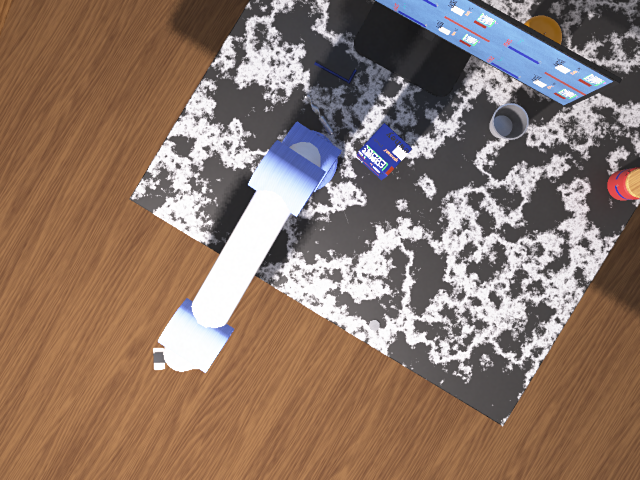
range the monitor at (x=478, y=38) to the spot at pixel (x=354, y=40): 0.36 m.
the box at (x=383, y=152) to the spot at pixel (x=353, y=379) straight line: 1.08 m.
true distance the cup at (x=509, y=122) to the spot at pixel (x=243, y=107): 0.53 m.
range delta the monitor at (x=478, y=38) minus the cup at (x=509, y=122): -0.30 m.
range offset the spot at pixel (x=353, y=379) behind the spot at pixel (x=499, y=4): 0.73 m.
